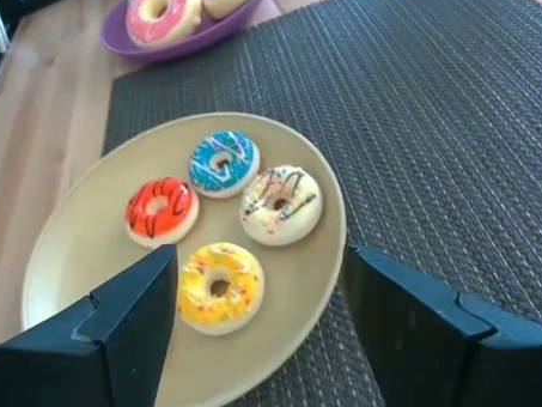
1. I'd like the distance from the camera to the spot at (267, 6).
about 401 millimeters
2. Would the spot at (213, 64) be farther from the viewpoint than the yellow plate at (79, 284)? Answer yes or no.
yes
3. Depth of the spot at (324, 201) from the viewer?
about 217 millimeters
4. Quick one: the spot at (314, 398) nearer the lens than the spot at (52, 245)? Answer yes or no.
yes
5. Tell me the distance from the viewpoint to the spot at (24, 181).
about 331 millimeters
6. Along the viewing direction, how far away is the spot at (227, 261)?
about 206 millimeters
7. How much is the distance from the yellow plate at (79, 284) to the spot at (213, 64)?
about 232 millimeters
